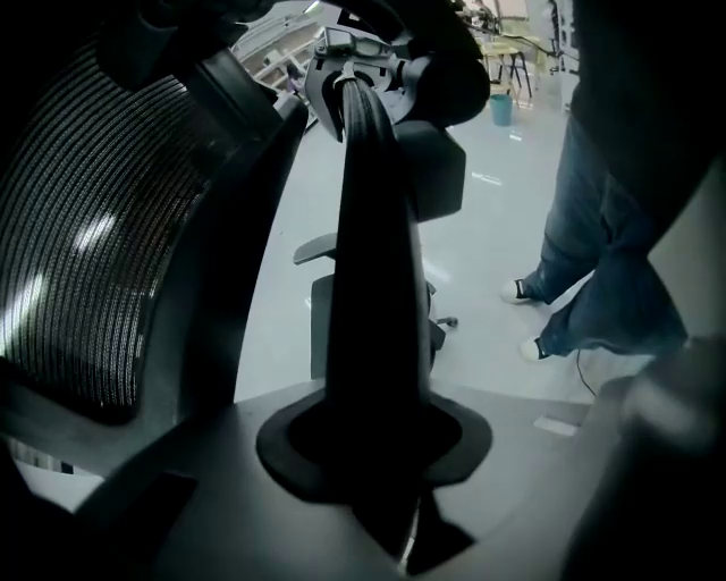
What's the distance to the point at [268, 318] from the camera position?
178.5 centimetres
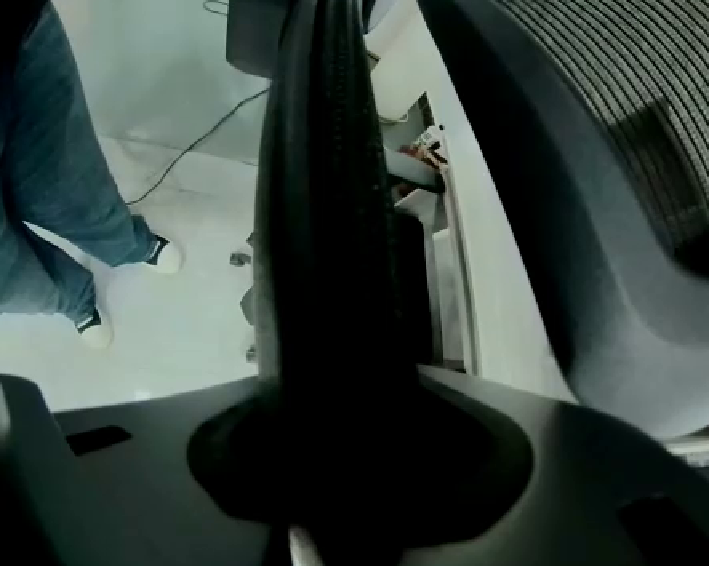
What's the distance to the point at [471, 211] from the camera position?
60.0 centimetres
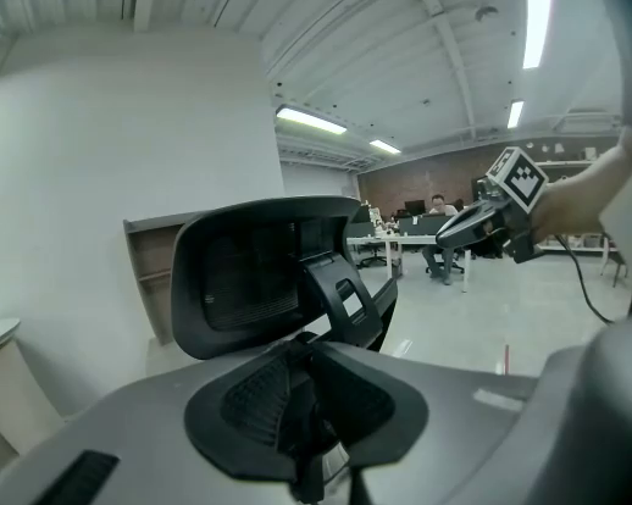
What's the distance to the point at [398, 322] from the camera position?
194.2 centimetres
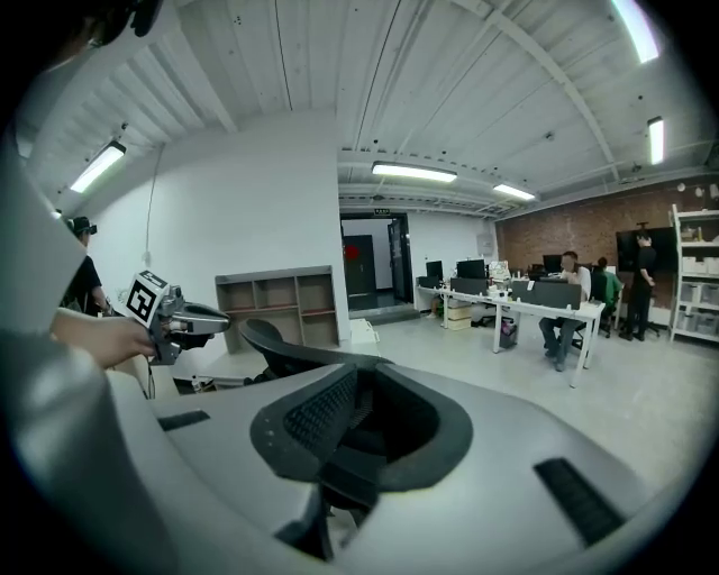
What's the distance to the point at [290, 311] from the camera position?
125.2 centimetres
